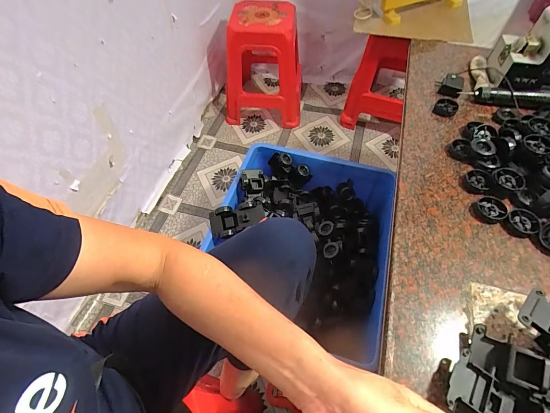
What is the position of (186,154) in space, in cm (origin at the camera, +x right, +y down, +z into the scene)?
(-42.2, -24.8, 148.2)

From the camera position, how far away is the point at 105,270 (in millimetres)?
273

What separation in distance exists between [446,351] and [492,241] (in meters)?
0.211

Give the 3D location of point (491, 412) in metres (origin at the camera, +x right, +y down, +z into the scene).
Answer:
(0.249, 0.237, 0.356)

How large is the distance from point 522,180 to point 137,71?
1153 mm

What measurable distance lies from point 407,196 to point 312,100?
1332 millimetres

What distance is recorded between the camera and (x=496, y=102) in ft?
2.363

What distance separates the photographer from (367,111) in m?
1.638

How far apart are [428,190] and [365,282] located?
361 mm

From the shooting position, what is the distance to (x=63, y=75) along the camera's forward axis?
803mm

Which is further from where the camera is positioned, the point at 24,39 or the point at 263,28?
the point at 263,28

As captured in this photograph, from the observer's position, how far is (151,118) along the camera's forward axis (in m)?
1.223

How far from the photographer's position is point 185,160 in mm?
1473

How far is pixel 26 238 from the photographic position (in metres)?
0.212

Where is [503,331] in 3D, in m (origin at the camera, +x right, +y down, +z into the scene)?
(0.315, 0.172, 0.428)

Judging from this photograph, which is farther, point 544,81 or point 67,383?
point 544,81

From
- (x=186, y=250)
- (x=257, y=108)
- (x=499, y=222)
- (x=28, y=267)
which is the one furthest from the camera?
(x=257, y=108)

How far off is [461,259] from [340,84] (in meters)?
1.727

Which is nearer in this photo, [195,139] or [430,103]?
[430,103]

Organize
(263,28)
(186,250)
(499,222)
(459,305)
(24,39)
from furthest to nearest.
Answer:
(263,28) → (24,39) → (499,222) → (459,305) → (186,250)

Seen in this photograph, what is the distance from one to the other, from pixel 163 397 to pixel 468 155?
65.8 centimetres

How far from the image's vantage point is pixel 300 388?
259 millimetres

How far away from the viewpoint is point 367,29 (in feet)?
5.002
